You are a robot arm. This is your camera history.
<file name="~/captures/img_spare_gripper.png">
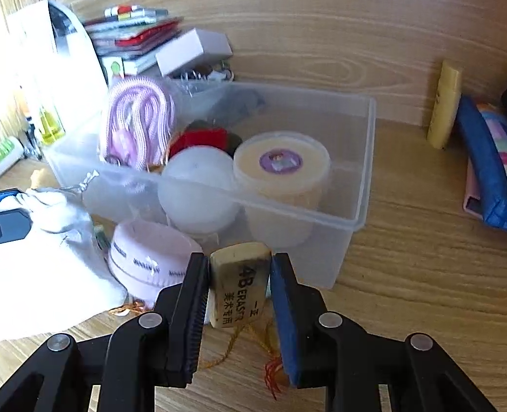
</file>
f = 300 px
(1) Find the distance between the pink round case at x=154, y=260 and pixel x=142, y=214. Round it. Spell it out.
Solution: Three inches
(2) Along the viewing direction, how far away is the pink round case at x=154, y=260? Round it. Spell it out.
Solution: Seven inches
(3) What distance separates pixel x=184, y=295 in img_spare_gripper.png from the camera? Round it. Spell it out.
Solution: Four inches
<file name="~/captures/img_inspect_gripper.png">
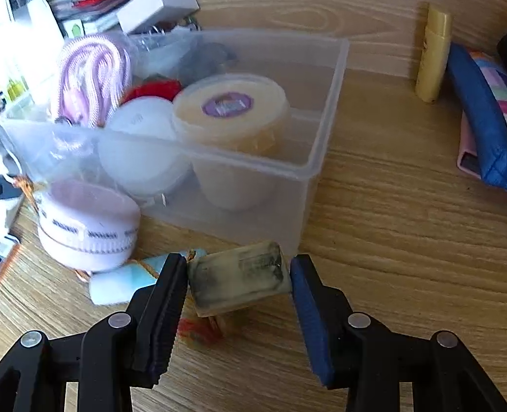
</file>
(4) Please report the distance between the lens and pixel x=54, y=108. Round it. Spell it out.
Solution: Nine inches
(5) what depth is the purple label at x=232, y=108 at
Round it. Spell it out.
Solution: Six inches
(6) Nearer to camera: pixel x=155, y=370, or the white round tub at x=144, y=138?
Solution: Pixel x=155, y=370
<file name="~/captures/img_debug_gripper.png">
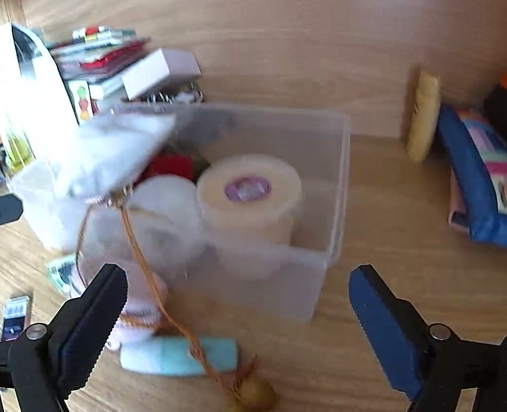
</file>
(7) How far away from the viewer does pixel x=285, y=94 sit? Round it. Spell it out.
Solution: Fourteen inches
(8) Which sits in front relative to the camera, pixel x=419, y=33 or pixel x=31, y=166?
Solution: Pixel x=31, y=166
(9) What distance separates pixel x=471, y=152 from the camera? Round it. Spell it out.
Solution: Eight inches
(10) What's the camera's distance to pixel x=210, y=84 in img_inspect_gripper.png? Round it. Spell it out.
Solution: Seven inches
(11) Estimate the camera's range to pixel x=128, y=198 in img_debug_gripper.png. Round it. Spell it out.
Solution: Eight inches
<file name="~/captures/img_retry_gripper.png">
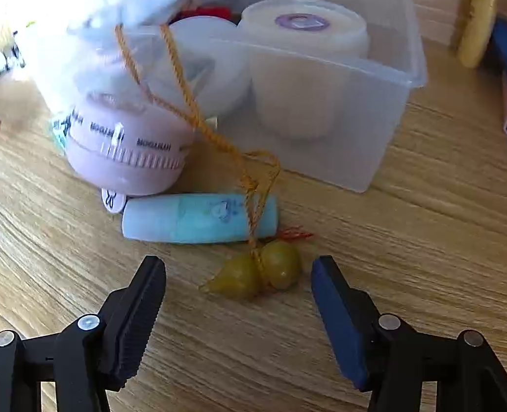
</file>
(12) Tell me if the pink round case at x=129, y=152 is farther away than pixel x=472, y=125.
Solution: No
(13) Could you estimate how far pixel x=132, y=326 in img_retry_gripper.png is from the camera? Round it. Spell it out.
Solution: Three inches
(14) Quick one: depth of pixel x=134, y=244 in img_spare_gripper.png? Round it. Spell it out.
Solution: Seven inches
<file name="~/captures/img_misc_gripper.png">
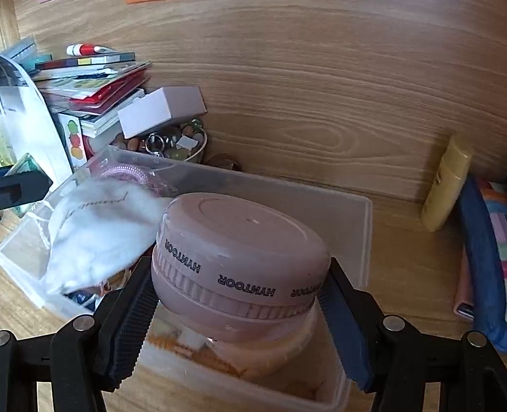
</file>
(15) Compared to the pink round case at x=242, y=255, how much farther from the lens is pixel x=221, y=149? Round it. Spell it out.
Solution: Twelve inches
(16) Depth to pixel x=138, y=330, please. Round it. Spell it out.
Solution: Three inches
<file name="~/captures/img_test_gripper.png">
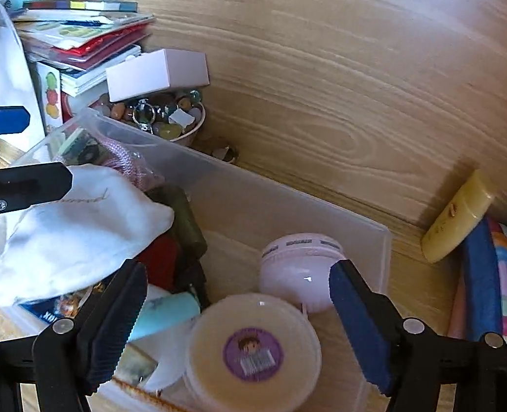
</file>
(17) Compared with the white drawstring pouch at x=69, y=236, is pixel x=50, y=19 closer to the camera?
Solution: No
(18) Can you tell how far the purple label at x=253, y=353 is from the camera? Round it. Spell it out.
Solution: Five inches
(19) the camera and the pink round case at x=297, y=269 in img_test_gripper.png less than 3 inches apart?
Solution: No
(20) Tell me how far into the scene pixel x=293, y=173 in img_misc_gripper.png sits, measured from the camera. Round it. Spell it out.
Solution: Fourteen inches
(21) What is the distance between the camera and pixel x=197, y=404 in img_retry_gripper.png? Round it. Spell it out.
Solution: Four inches
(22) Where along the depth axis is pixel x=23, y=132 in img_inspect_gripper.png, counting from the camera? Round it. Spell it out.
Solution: Seven inches
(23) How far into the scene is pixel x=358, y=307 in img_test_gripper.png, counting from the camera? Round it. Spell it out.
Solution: Three inches
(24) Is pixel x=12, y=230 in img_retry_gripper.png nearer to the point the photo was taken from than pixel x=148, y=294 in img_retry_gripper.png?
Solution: No
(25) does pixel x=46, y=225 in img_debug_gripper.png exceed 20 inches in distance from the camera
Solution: No
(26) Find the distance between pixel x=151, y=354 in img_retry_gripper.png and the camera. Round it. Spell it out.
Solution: Four inches
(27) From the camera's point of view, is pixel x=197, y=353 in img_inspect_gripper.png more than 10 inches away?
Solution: No
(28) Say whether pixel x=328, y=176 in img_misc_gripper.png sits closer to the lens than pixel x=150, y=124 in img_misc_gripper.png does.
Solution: No
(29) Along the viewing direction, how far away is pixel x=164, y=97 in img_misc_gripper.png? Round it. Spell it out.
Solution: Eleven inches
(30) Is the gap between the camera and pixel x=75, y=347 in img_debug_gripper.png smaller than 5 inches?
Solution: Yes
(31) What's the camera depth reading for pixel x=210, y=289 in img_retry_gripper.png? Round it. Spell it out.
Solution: Five inches
